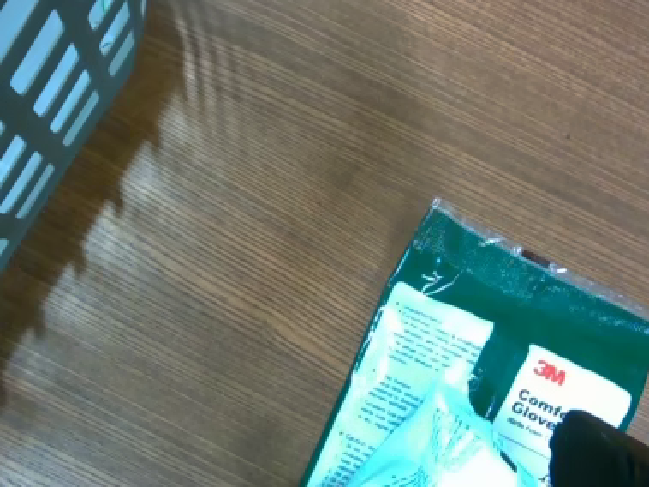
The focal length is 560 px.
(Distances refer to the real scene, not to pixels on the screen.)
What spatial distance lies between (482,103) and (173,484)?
0.829ft

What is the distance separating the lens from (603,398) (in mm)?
283

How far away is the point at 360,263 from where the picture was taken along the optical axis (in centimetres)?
28.9

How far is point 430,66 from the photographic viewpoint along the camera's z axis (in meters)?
0.308

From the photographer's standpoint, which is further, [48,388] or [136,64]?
[136,64]

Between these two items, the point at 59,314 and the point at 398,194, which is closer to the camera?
the point at 59,314

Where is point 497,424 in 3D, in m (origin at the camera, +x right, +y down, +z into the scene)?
(0.082, 0.087, 0.275)

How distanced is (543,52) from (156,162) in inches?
8.62

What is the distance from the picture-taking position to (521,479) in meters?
0.243

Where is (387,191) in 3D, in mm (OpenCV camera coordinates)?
(32, -27, 296)

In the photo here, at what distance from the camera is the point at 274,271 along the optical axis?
0.927 feet

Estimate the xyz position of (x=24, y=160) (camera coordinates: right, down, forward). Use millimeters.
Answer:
(-108, -30, 191)

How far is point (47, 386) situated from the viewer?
0.260 meters

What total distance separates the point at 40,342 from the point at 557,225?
0.894 ft

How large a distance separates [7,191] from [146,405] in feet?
0.414

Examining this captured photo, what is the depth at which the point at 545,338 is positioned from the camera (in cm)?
28.3

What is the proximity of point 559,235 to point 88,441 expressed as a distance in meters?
0.262

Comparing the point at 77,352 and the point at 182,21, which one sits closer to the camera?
the point at 77,352

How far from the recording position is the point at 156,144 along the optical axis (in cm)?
28.2

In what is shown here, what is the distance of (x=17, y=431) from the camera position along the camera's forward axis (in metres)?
0.256

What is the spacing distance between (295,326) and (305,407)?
40mm
